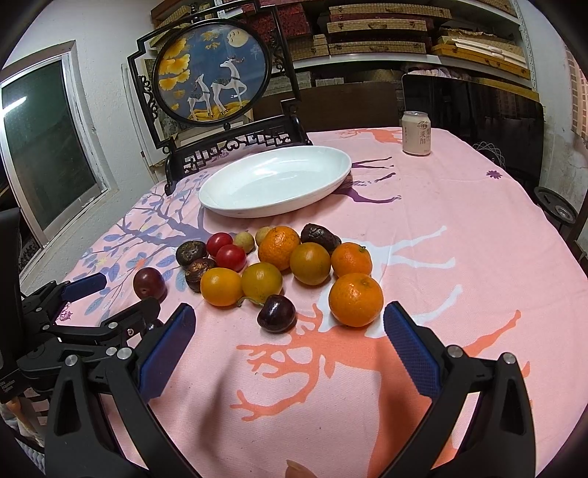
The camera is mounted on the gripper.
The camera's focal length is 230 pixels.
How far are the orange at [355, 299] and the cherry at [275, 314] from each other (cm)?
Answer: 5.9
What width must the gripper clear to close on the cherry (cm)?
Answer: 2.9
